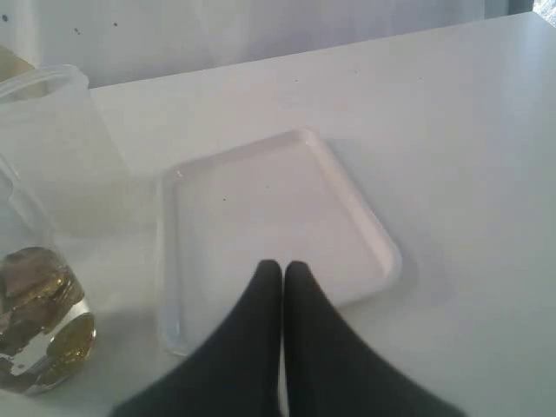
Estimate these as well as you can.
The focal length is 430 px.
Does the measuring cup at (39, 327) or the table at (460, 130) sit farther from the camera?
The table
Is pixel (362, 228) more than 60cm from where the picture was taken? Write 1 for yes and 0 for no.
0
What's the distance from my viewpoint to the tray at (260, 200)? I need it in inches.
Roughly 16.8in
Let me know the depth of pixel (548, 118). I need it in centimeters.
Roughly 45.4cm
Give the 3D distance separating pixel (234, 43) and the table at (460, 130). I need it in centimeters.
Roughly 37.1cm
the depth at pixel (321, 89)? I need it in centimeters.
Roughly 57.9cm
